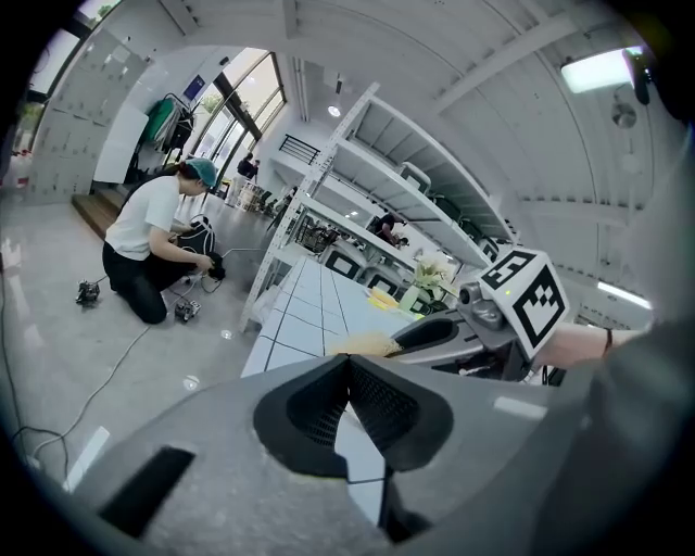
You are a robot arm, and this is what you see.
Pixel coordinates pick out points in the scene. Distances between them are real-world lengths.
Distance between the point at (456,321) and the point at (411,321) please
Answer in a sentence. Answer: The straight-line distance between the point at (456,321) and the point at (411,321) is 18 in.
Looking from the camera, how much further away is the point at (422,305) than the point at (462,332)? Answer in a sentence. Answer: In this image, the point at (422,305) is behind the point at (462,332) by roughly 56 in.
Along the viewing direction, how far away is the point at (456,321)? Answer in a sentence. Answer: The estimated depth of the point at (456,321) from the camera is 6 in.
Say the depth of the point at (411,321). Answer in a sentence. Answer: Looking through the camera, the point at (411,321) is about 23 in away.
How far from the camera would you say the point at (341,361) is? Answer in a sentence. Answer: The z-distance from the camera to the point at (341,361) is 4 in.
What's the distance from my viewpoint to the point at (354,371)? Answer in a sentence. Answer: The scene depth at the point at (354,371) is 4 in.
